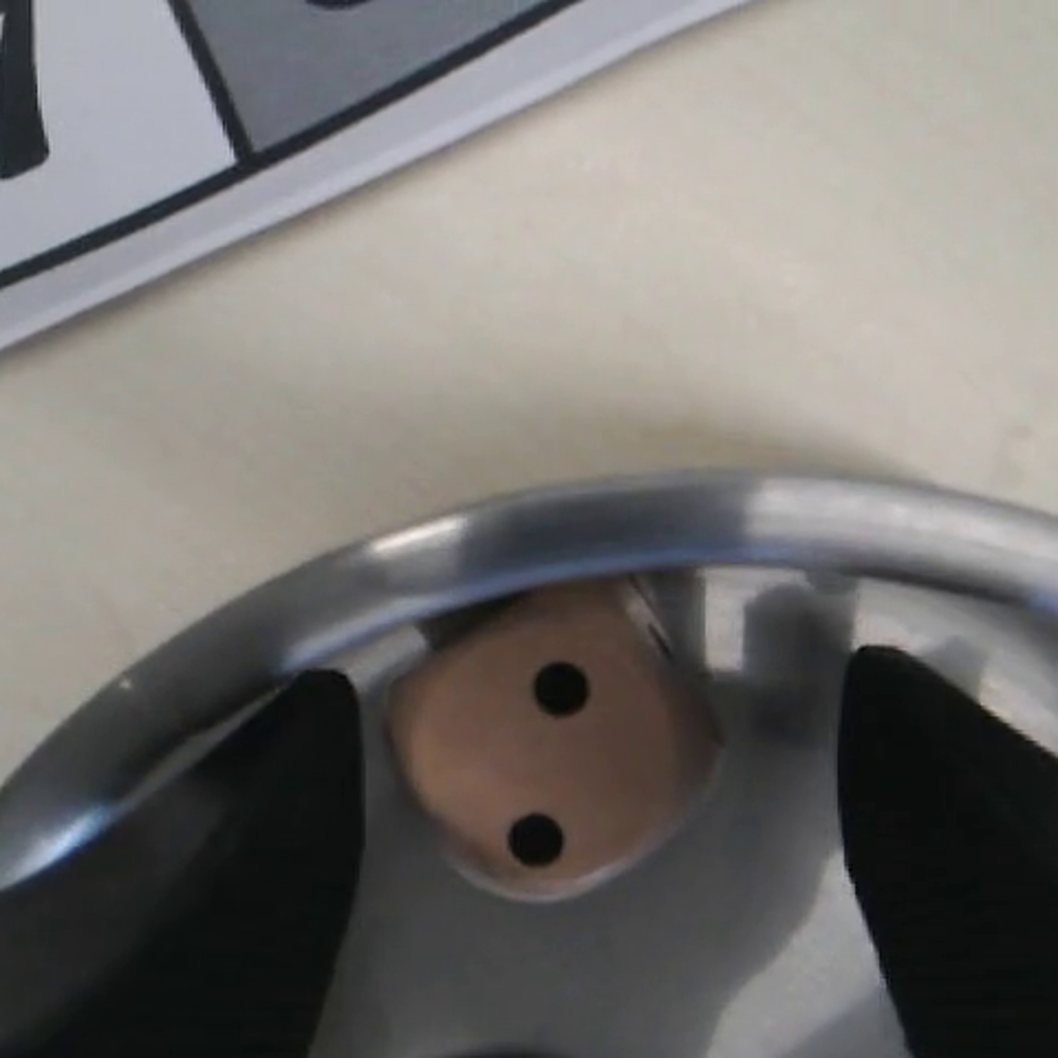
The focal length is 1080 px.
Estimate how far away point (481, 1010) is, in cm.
14.1
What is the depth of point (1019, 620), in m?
0.13
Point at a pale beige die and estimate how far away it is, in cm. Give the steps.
Pixel: (549, 737)
Endpoints: (432, 815), (675, 671)
Size in pixels = √((675 - 432)² + (815 - 671)²) = 282 px
Real size ≈ 2.9 cm
Distance = focal length · real size / size in pixels = 1080 · 2.9 / 282 = 11.1 cm
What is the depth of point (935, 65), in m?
0.13
